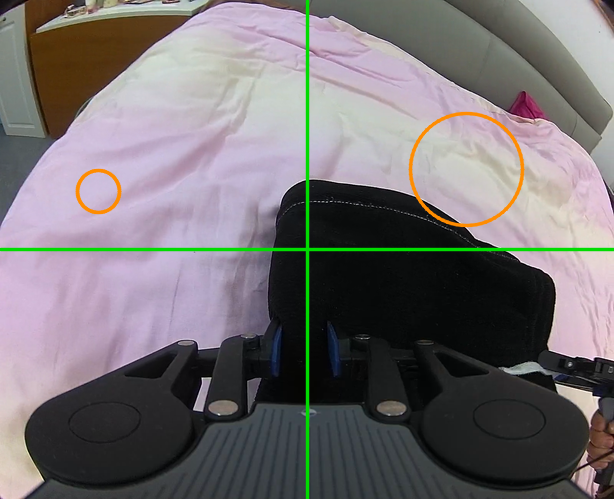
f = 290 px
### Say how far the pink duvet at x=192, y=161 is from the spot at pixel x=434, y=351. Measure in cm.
Around 23.0 centimeters.

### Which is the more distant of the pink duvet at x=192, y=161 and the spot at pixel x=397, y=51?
Farther: the spot at pixel x=397, y=51

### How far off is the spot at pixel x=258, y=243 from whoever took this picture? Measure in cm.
21.1 centimeters, roughly.

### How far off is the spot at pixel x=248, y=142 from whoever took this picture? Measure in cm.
Roughly 27.1 centimeters.

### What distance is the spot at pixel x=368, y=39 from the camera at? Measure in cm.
About 60.8 centimeters from the camera.

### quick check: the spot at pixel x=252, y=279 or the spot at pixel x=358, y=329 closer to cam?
The spot at pixel x=358, y=329 sits closer.

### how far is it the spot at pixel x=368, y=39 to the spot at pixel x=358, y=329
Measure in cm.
That's roughly 79.6 centimeters.

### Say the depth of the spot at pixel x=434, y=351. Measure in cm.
8.9 centimeters, roughly.

